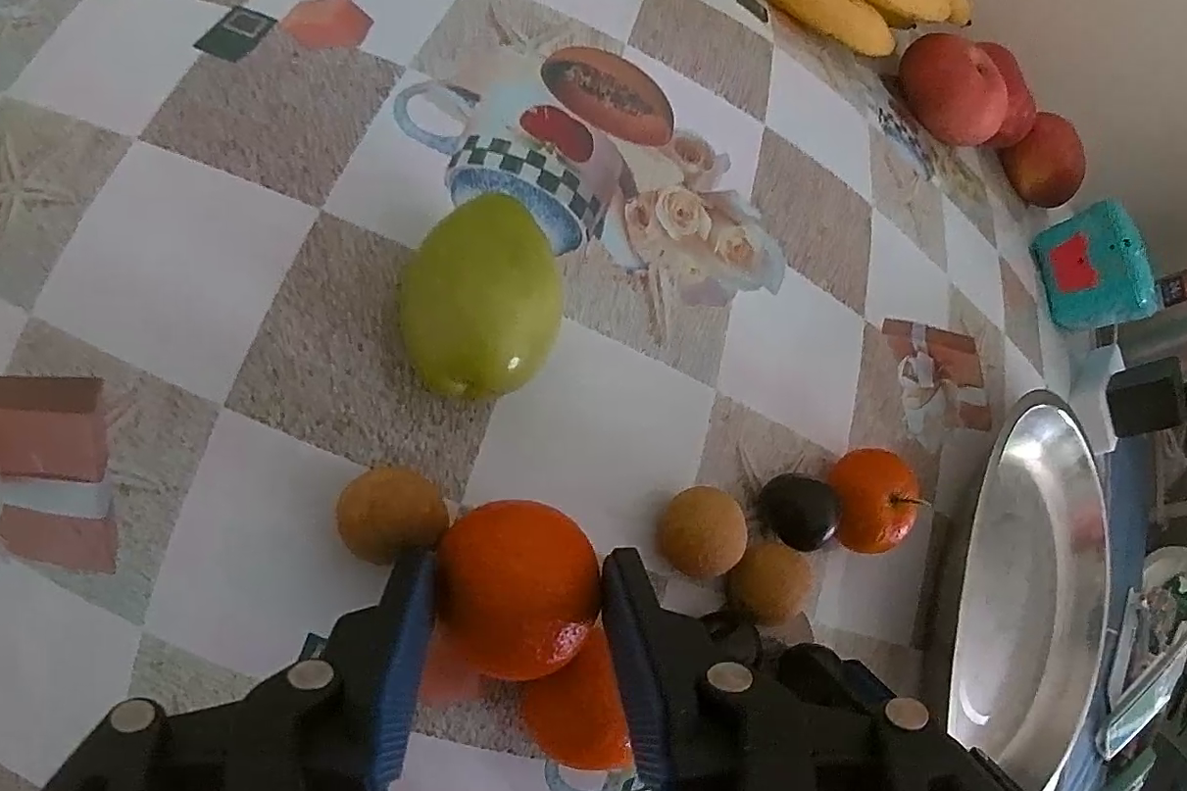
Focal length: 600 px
depth at the orange at (519, 569) - 12 centimeters
the green fruit at (481, 286) span across - 4 centimeters
